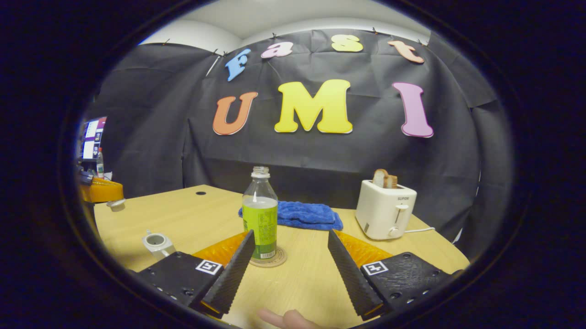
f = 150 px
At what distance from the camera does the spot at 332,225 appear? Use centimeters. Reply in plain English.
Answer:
The spot at 332,225 has a depth from the camera of 41.0 centimeters.
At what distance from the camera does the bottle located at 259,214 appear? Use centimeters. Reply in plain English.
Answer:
The bottle located at 259,214 has a depth from the camera of 22.3 centimeters.
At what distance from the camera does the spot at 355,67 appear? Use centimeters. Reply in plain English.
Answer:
The spot at 355,67 has a depth from the camera of 53.8 centimeters.
